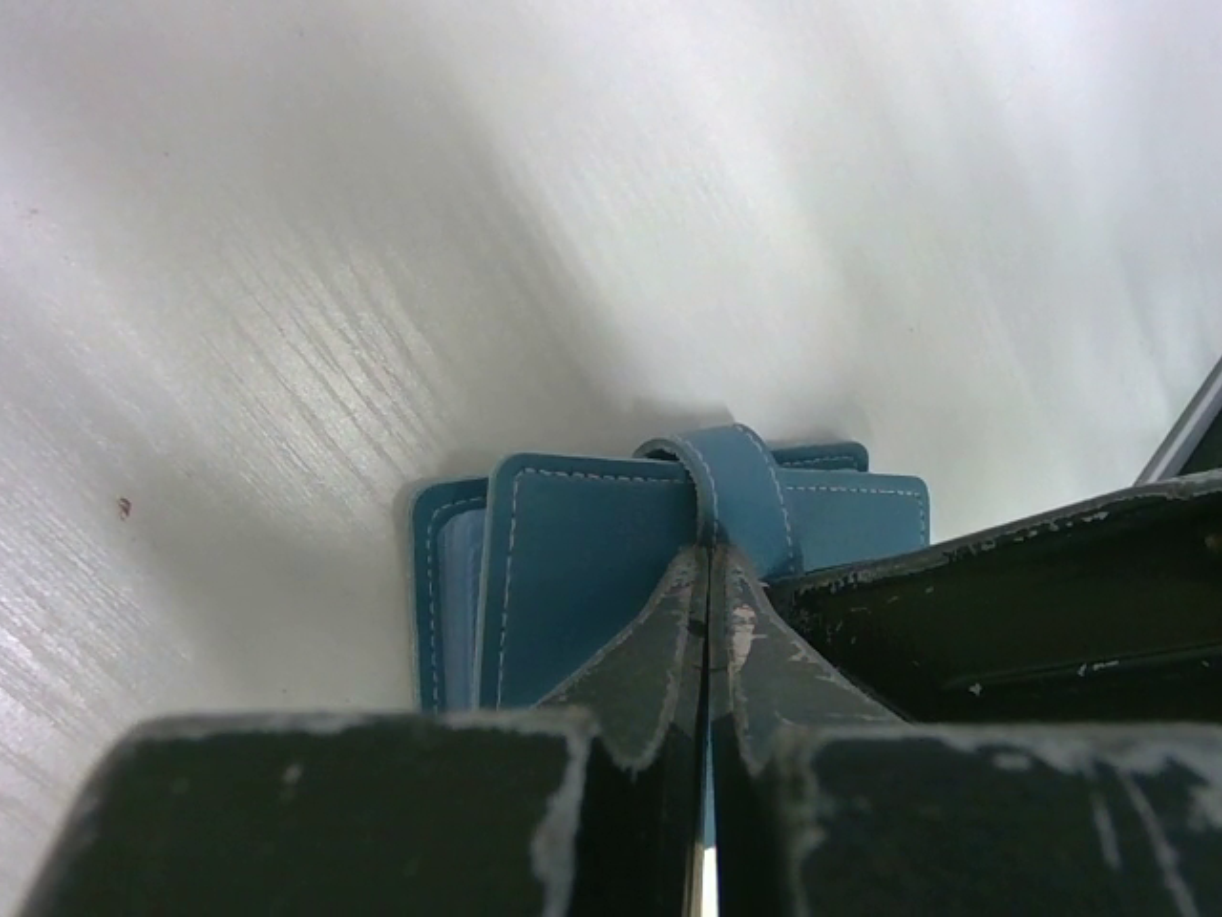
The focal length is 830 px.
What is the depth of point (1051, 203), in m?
0.23
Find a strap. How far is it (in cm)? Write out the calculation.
Location: (743, 514)
Edges: (689, 432), (792, 574)
Span in the image = √((792 − 689)² + (574 − 432)²) = 175 px
Real span ≈ 3.2 cm
Distance from the camera = focal length × real span / span in the image = 830 × 3.2 / 175 = 15.2 cm
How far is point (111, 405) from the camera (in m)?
0.11
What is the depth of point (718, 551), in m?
0.14
